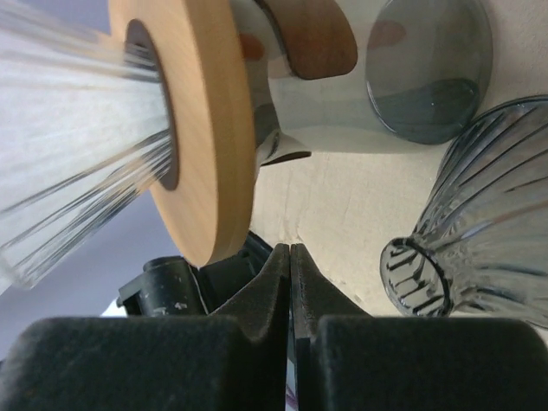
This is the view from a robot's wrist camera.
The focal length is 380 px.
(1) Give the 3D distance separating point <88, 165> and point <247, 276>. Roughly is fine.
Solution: 34 cm
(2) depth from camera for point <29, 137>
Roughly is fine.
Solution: 10 cm
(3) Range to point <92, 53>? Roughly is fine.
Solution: 11 cm
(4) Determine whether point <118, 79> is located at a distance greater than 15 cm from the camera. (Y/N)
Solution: N
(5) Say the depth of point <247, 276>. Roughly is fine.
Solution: 44 cm
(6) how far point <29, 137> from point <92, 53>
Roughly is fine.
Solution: 3 cm
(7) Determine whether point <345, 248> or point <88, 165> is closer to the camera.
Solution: point <88, 165>
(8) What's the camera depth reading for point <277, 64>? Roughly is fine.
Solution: 12 cm
